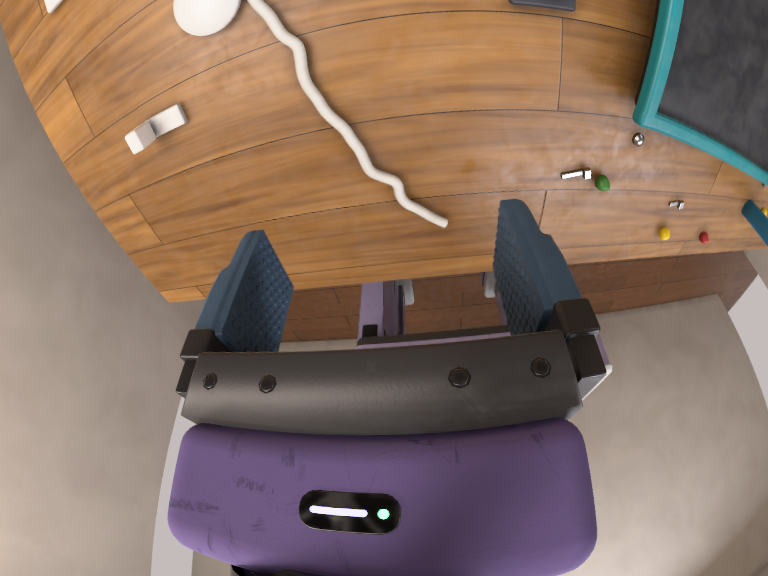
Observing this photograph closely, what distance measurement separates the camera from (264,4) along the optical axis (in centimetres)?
24.1

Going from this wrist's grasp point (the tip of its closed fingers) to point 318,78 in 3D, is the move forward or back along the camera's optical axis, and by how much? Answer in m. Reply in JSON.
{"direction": "forward", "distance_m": 0.204}

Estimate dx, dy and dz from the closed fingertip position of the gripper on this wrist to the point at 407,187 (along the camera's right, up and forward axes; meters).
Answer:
(0.037, 0.139, 0.337)

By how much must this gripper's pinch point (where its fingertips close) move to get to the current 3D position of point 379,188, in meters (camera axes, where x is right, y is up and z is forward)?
(-0.007, 0.137, 0.340)

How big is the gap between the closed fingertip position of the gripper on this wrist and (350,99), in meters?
0.328

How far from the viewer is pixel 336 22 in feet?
0.908

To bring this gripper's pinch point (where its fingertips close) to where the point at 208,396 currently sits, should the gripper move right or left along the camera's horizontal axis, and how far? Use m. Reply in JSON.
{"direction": "left", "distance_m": 0.044}

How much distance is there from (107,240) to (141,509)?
1.336m

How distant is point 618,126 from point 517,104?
0.183m

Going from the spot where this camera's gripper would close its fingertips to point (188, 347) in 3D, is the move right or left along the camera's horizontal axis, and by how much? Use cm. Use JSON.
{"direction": "left", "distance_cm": 6.2}

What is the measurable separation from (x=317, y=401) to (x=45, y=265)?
1487 millimetres

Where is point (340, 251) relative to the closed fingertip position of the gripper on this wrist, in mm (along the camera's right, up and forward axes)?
(-81, 51, 445)

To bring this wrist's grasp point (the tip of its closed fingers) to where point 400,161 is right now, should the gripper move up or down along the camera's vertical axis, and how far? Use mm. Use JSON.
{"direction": "up", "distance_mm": 168}

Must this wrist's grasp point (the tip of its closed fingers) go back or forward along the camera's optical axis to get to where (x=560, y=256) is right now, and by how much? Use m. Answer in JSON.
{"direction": "back", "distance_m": 0.044}

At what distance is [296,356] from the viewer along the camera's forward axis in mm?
71

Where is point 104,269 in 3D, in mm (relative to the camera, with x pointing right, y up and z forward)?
(-1300, 86, 1045)

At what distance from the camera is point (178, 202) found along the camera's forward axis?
47.6cm

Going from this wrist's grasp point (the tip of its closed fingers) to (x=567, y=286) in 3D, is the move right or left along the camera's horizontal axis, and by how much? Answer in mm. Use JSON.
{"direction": "right", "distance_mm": 52}

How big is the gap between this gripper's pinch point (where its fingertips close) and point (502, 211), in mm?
51

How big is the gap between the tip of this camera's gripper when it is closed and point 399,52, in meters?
0.326
